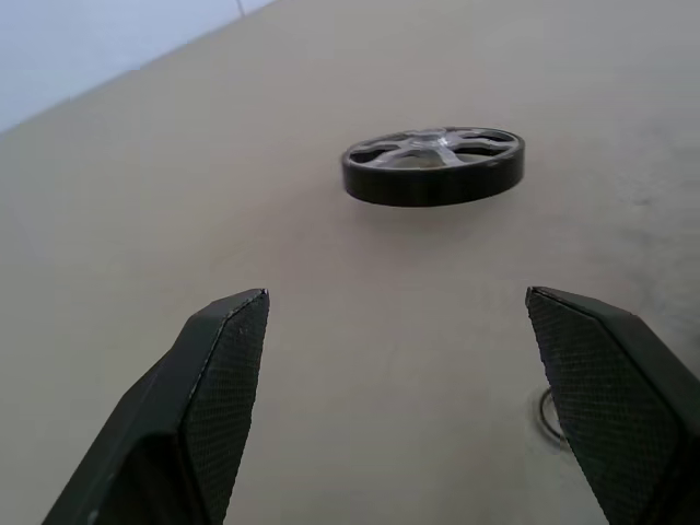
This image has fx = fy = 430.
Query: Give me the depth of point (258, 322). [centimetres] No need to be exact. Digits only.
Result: 9
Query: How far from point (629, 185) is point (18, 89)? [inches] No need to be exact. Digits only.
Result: 22
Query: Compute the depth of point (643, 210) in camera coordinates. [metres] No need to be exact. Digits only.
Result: 0.17
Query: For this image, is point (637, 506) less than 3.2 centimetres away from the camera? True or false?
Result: False
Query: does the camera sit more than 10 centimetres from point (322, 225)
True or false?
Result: True
